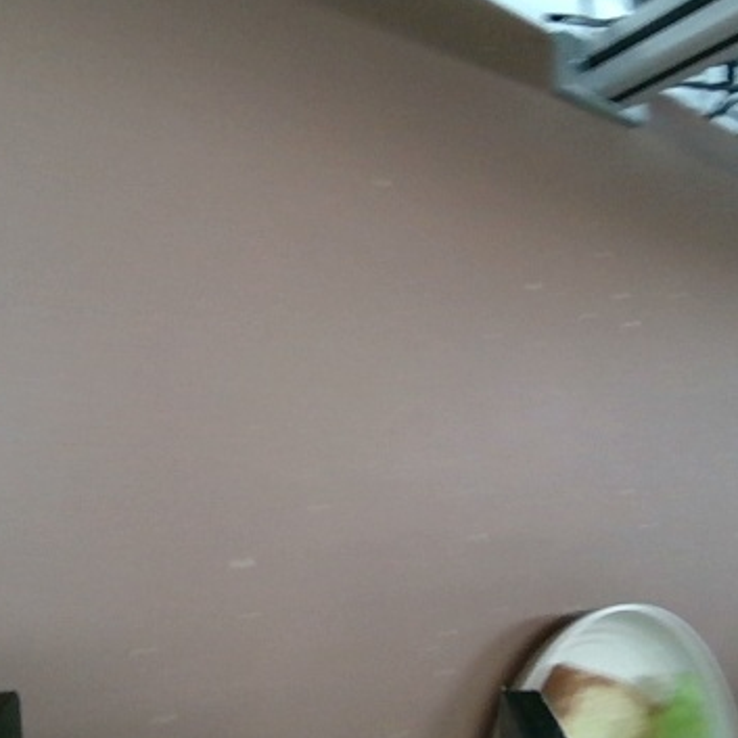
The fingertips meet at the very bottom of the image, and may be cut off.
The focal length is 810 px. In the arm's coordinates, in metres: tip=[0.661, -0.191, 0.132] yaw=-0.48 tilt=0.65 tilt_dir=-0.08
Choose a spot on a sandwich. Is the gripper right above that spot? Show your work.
Sandwich: at (624, 726)
Spot straight below the gripper: (51, 635)
Gap right in the picture ~ 0.268 m
Gap up in the picture ~ -0.066 m
Picture right, in the arm's axes = (cos(yaw), sin(yaw)) = (cos(-0.48), sin(-0.48)) = (0.887, -0.462)
Picture up, in the arm's axes = (-sin(yaw), cos(yaw)) = (0.462, 0.887)
Move = gap right * picture right + gap up * picture up = 0.268 * (0.887, -0.462) + (-0.066) * (0.462, 0.887) = (0.207, -0.182) m
New position = tip + move = (0.661, -0.191) + (0.207, -0.182) = (0.868, -0.373) m
Length of the move = sqrt(0.207**2 + (-0.182)**2) = 0.276 m
Lined up (within 0.02 m)? 0.276 >= 0.02, so no
